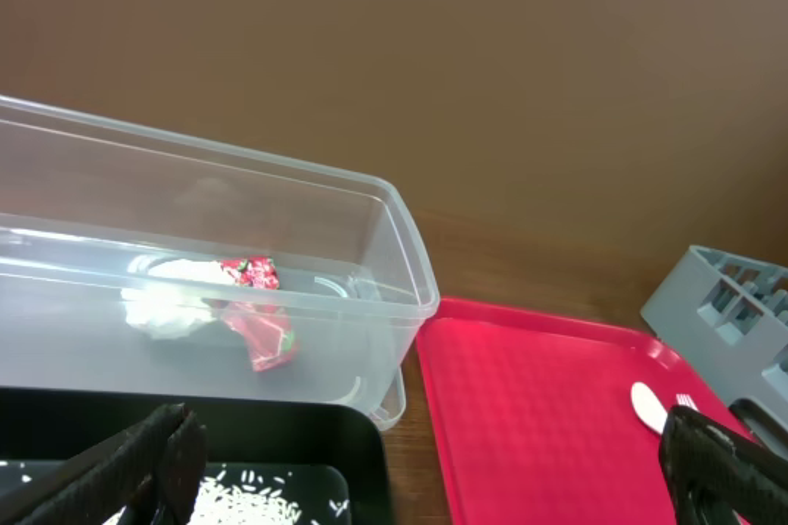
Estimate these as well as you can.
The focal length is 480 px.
how far do I still have to push forward to be even with the black tray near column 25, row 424
Use a full sentence.
Answer: Depth-wise, along the approach, the black tray lies in front of the fingers by 3.6 in.
do i go right to grab the black tray?
Answer: Nope
